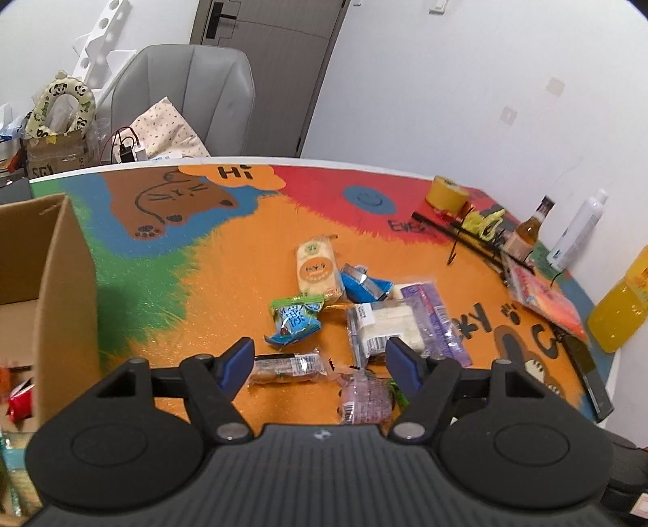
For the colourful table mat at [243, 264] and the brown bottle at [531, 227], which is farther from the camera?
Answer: brown bottle
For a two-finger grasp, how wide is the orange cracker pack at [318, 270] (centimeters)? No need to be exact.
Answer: 4
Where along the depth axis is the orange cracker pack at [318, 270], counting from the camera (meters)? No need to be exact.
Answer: 0.29
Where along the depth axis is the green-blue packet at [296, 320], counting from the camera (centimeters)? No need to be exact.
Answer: 24
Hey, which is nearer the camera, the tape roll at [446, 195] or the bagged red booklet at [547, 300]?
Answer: bagged red booklet
